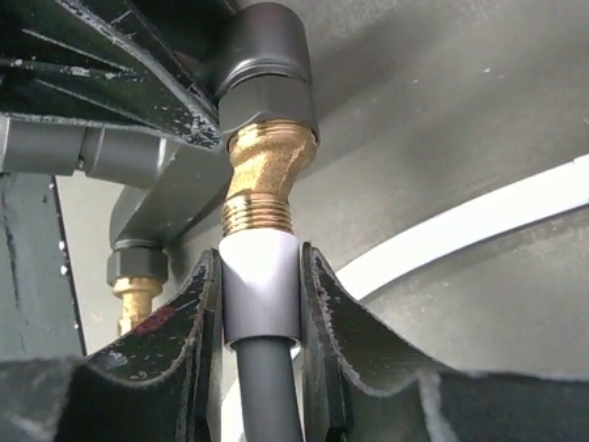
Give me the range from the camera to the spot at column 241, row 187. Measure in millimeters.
140 mm
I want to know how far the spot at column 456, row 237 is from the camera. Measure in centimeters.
18.0 cm
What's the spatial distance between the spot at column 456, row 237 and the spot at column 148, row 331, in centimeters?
12.4 cm
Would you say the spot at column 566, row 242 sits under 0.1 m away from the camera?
nope
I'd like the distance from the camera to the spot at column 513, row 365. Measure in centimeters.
18.3 cm
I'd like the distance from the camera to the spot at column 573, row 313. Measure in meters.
0.172 m
